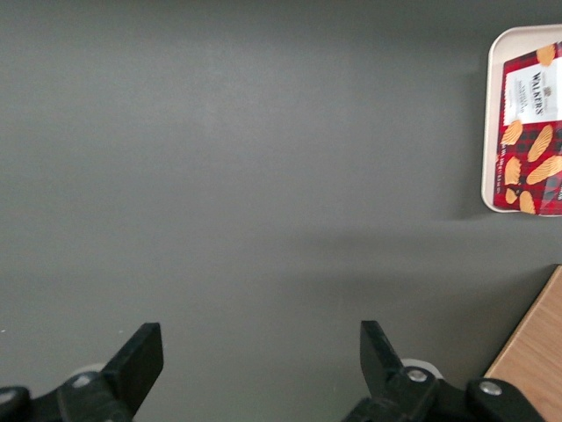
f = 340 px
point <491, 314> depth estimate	570 millimeters
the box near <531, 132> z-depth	457 millimeters
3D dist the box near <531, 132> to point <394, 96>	189 millimeters
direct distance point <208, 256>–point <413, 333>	372 millimeters
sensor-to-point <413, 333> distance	581 millimeters
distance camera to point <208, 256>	567 millimeters
